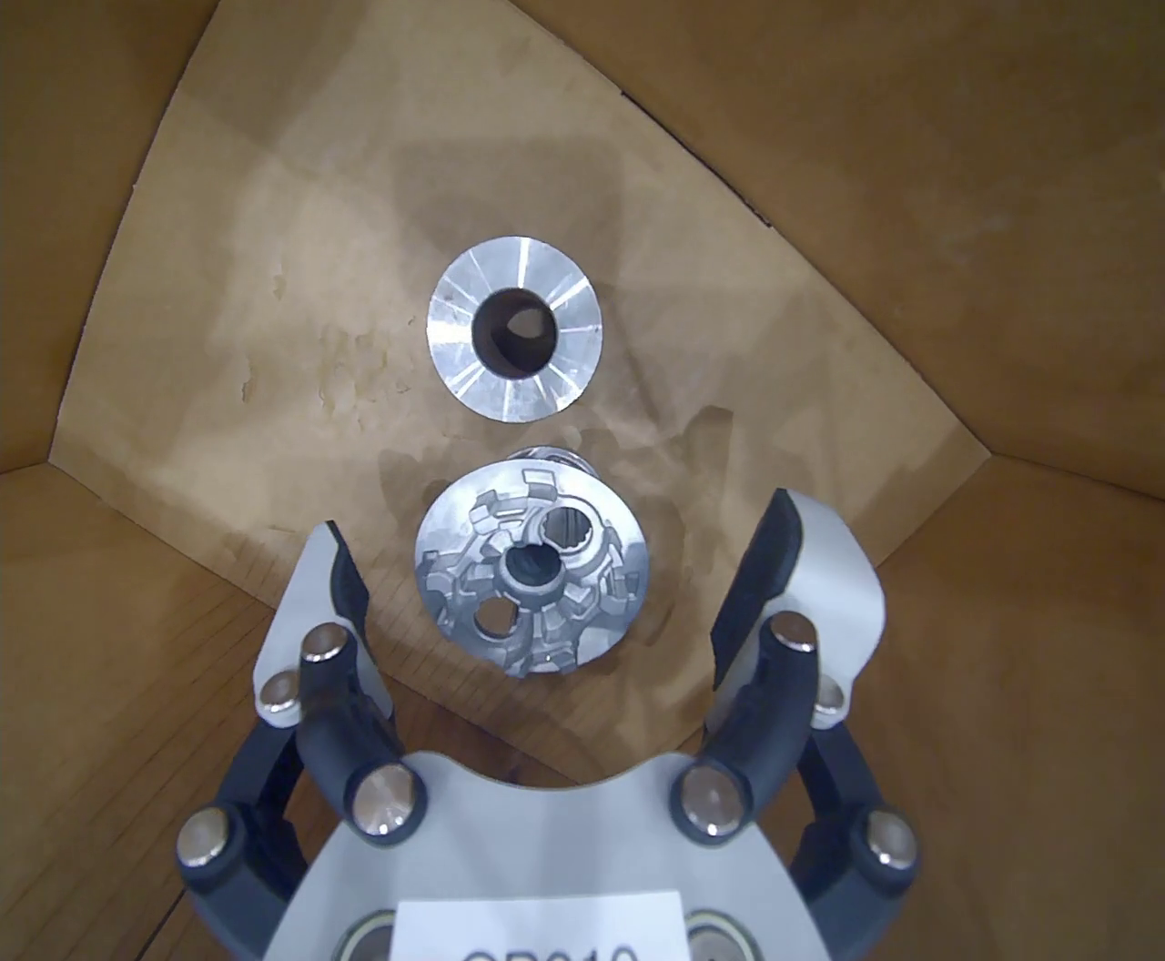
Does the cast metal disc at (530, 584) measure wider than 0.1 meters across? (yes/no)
no
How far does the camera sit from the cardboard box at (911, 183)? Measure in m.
approximately 0.07 meters
